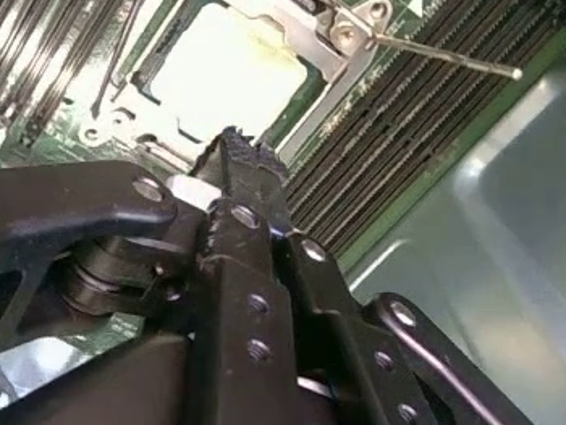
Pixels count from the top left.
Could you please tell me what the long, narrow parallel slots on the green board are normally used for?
Holding memory modules
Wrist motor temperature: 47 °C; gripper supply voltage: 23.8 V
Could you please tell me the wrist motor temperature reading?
The wrist motor temperature is 47 °C.
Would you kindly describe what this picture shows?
A black robotic gripper reaches toward a green computer circuit board with a shiny square processor area, a metal lever and rows of long slots, beside a smooth grey metal surface.
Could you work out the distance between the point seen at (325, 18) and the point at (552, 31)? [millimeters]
76 mm
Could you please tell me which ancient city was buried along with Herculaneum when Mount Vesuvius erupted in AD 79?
Pompeii was buried along with Herculaneum in that eruption.
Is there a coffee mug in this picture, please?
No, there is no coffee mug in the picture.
